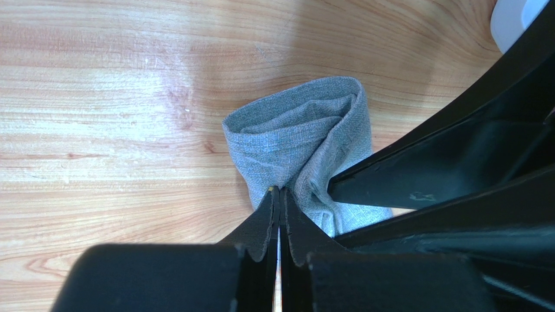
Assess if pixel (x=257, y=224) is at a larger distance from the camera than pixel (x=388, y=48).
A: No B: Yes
A

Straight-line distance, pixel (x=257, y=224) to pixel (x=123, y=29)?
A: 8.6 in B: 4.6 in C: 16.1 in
B

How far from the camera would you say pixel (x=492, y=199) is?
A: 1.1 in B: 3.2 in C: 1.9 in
B

